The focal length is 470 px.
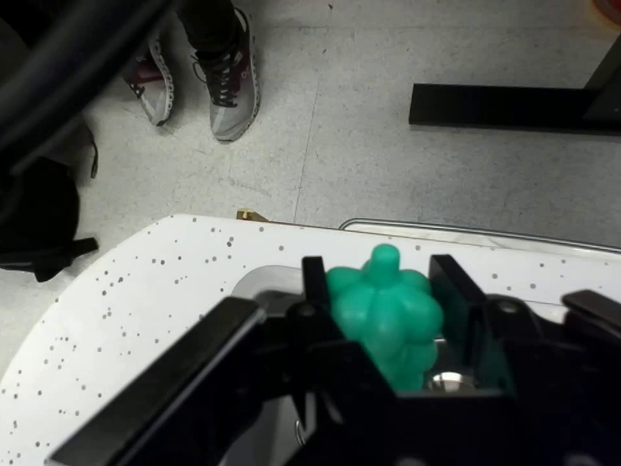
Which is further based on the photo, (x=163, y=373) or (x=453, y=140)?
(x=453, y=140)

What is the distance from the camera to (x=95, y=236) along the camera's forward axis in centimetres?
99.4

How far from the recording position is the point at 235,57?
82.6cm

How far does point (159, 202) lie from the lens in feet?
3.180

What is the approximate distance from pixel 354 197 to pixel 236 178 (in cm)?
24.0

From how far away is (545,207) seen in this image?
790 millimetres

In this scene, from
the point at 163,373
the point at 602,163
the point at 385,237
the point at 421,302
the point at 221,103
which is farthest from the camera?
the point at 221,103

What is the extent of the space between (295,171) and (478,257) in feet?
2.204

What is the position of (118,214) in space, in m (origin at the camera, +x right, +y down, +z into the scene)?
(-0.403, -0.039, 0.987)

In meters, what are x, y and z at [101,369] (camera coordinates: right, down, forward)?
(-0.135, 0.088, 0.303)

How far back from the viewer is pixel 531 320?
0.121m

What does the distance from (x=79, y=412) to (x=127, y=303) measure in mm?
76

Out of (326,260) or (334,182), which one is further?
(334,182)

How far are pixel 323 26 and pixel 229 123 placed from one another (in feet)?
0.902

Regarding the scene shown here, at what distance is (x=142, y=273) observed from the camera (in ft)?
1.003

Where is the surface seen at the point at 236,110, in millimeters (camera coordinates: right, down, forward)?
(-141, -233, 899)

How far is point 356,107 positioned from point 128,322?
0.699 metres

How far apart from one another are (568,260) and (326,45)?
0.797 m

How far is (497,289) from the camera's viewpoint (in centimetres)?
25.5

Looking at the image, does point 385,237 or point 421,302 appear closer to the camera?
point 421,302

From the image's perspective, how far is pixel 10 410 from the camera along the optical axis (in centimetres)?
31.5

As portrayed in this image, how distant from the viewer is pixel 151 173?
0.984 m

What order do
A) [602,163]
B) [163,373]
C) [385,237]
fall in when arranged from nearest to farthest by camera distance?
[163,373] < [385,237] < [602,163]
